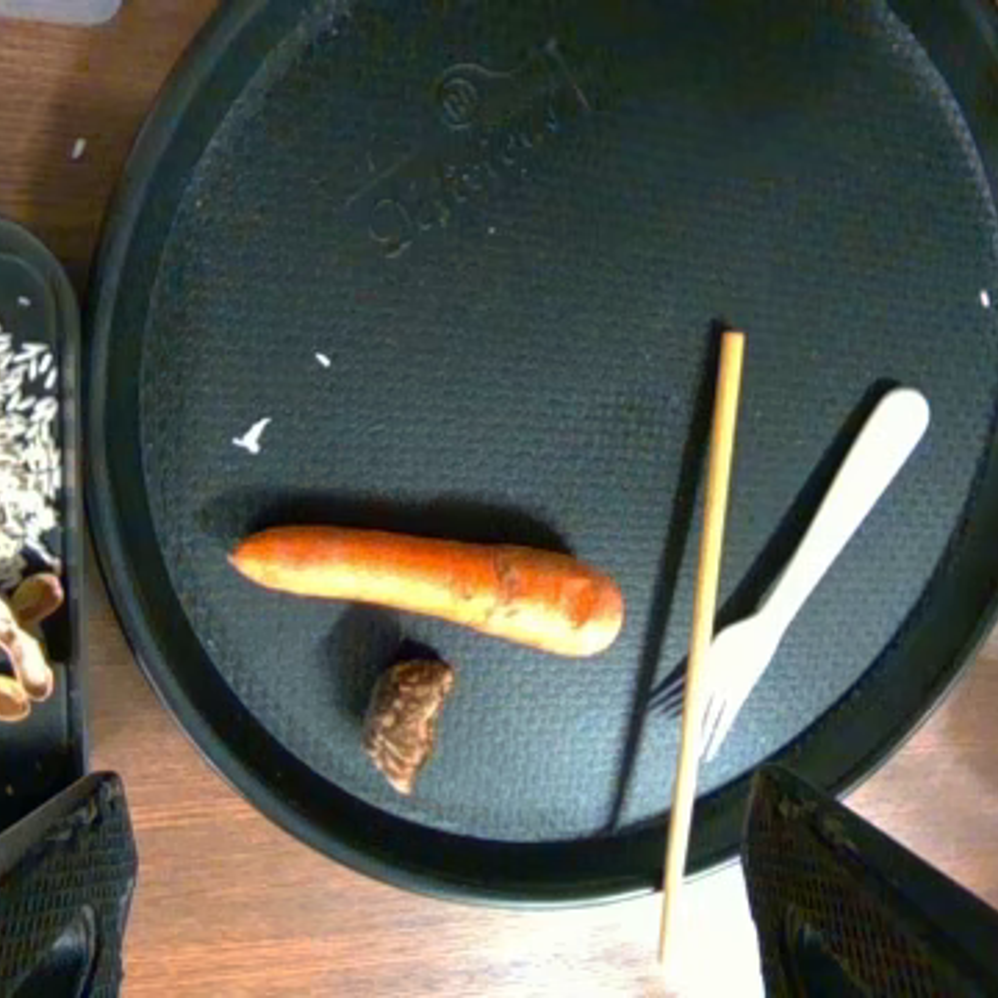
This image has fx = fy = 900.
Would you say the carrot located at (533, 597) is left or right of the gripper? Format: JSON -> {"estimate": "right"}
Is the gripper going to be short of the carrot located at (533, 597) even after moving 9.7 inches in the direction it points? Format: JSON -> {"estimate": false}
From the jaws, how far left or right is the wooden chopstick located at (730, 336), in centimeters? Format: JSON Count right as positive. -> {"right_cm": 10.1}
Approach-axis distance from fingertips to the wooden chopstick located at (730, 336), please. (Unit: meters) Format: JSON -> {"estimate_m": 0.239}
